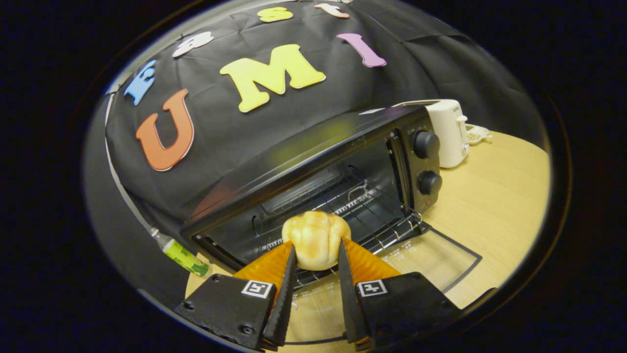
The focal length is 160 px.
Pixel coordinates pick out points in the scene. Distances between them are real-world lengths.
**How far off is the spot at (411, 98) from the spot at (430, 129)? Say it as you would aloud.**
Twenty-seven inches.

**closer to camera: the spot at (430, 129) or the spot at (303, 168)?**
The spot at (303, 168).

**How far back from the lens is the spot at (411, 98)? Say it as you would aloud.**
Twenty-three inches.

